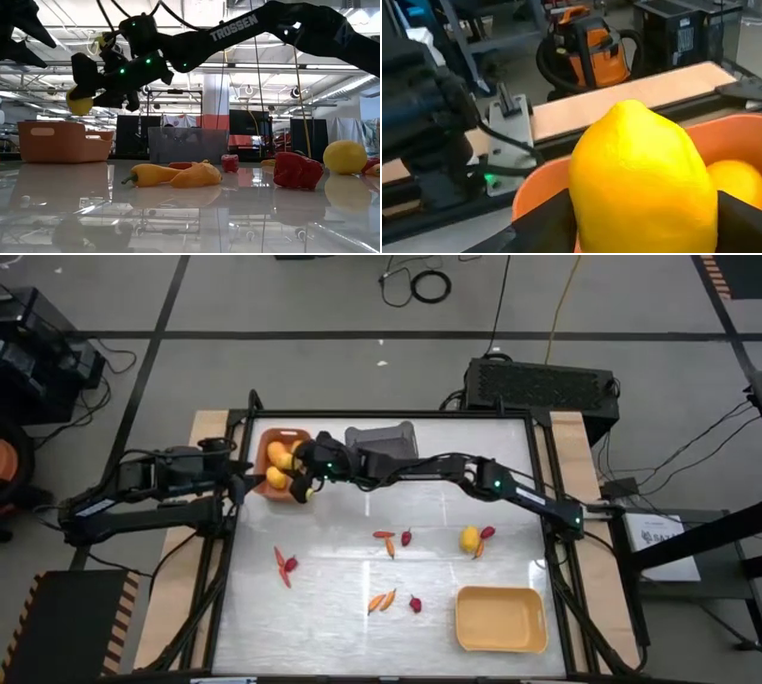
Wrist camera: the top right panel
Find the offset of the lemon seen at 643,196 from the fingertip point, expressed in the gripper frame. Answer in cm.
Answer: 0.3 centimetres left / 1.3 centimetres up / 2.0 centimetres back
